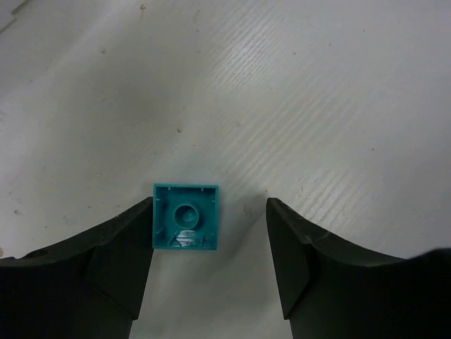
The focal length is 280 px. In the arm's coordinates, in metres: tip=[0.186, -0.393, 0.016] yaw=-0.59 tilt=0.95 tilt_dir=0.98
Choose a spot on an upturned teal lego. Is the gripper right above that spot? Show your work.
Upturned teal lego: at (185, 217)
Where the gripper would land: (216, 203)
Error right in the picture ≈ -0.016 m
Error up in the picture ≈ -0.007 m
Picture right, in the arm's axes = (cos(yaw), sin(yaw)) = (cos(-0.59), sin(-0.59)) = (0.831, -0.556)
Picture up, in the arm's axes = (-sin(yaw), cos(yaw)) = (0.556, 0.831)
Move = error right × picture right + error up × picture up = -0.016 × (0.831, -0.556) + (-0.007) × (0.556, 0.831) = (-0.017, 0.003) m
New position = tip + move = (0.186, -0.393) + (-0.017, 0.003) = (0.169, -0.390) m
Distance to move = √((-0.017)² + 0.003²) = 0.017 m
Lined up (within 0.02 m)? 0.017 < 0.02, so yes
